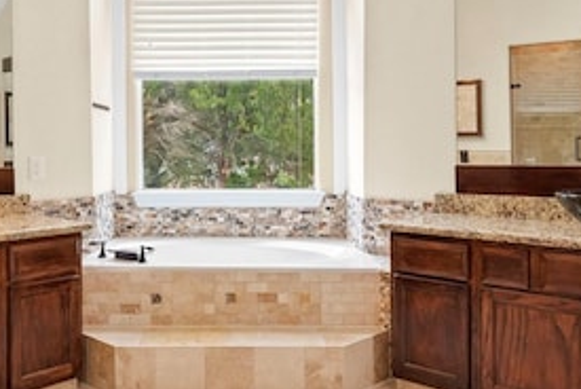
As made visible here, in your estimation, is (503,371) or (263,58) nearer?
(503,371)

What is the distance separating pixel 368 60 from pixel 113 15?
1.76m

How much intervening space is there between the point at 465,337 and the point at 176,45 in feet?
8.48

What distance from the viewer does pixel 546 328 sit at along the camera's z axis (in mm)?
2772

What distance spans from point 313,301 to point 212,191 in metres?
1.31

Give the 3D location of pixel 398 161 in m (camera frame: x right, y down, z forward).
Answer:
(0.62, -0.21, 3.71)

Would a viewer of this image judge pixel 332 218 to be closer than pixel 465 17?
No

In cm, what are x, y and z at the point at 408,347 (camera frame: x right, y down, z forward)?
(56, 73, 314)

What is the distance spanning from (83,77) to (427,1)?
2.08 m

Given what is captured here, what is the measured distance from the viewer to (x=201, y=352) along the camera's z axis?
298 centimetres

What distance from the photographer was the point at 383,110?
3.71 metres

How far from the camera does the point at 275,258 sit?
352 cm

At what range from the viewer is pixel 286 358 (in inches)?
118

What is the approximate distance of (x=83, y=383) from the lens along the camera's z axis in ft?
10.2

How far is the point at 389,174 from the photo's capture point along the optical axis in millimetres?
3745

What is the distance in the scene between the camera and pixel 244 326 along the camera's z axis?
3255 millimetres

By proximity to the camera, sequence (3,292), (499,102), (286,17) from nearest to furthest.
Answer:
(3,292) < (499,102) < (286,17)

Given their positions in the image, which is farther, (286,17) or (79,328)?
(286,17)

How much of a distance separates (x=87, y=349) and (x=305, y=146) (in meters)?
2.05

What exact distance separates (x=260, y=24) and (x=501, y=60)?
162 cm

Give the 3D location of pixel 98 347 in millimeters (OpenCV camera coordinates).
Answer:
(-970, 756, 3023)

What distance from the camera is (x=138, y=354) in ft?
9.66

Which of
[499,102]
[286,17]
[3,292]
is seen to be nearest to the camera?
[3,292]
